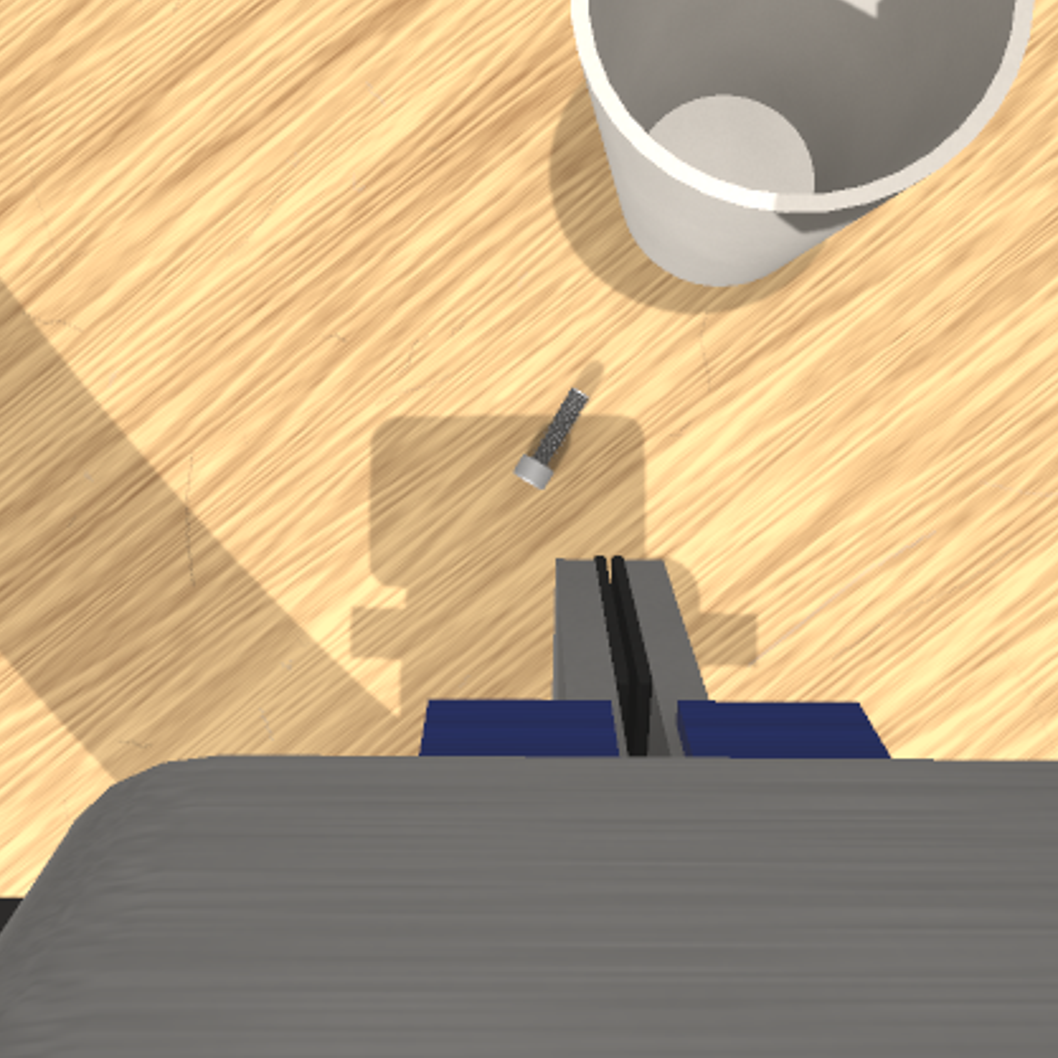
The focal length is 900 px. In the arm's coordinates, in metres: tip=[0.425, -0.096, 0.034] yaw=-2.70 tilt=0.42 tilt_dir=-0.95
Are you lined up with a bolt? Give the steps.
Bolt: pixel (551, 442)
Spot straight below the gripper: (595, 572)
Error right in the picture ≈ -0.012 m
Error up in the picture ≈ 0.033 m
Picture right, in the arm's axes = (cos(yaw), sin(yaw)) = (cos(-2.70), sin(-2.70)) = (-0.904, -0.427)
Picture up, in the arm's axes = (-sin(yaw), cos(yaw)) = (0.427, -0.904)
Move = error right × picture right + error up × picture up = -0.012 × (-0.904, -0.427) + 0.033 × (0.427, -0.904) = (0.025, -0.025) m
Target = tip + move = (0.425, -0.096) + (0.025, -0.025) = (0.450, -0.121) m
Distance to move = √(0.025² + (-0.025)²) = 0.035 m
Lined up (within 0.02 m)? 0.035 ≥ 0.02, so no
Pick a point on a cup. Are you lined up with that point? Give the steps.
Cup: pixel (792, 34)
Spot straight below the gripper: (595, 572)
Error right in the picture ≈ 0.045 m
Error up in the picture ≈ 0.127 m
Picture right, in the arm's axes = (cos(yaw), sin(yaw)) = (cos(-2.70), sin(-2.70)) = (-0.904, -0.427)
Picture up, in the arm's axes = (-sin(yaw), cos(yaw)) = (0.427, -0.904)
Move = error right × picture right + error up × picture up = 0.045 × (-0.904, -0.427) + 0.127 × (0.427, -0.904) = (0.014, -0.134) m
Target = tip + move = (0.425, -0.096) + (0.014, -0.134) = (0.439, -0.230) m
Distance to move = √(0.014² + (-0.134)²) = 0.135 m
Lined up (within 0.02 m)? 0.135 ≥ 0.02, so no
